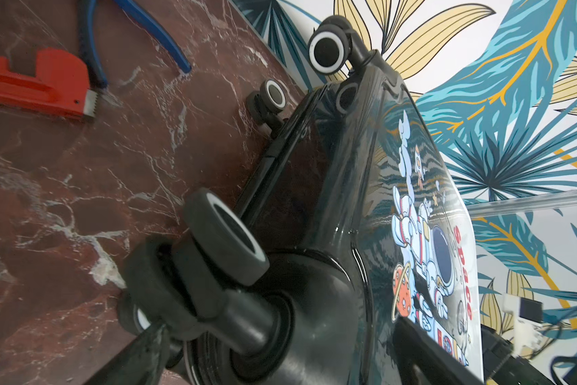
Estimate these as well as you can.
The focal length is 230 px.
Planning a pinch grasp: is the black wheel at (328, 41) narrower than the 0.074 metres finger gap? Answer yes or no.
Yes.

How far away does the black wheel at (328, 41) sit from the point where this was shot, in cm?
Roughly 28.7 centimetres.

